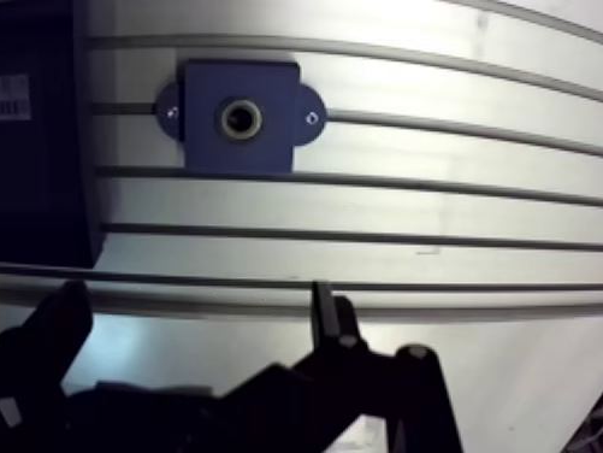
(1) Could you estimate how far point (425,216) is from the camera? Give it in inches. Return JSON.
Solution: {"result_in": 14.7}
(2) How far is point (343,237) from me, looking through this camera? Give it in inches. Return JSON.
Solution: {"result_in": 15.0}
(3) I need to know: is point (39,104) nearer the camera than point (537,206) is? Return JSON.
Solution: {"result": true}
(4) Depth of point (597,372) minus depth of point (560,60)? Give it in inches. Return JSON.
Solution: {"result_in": 6.9}
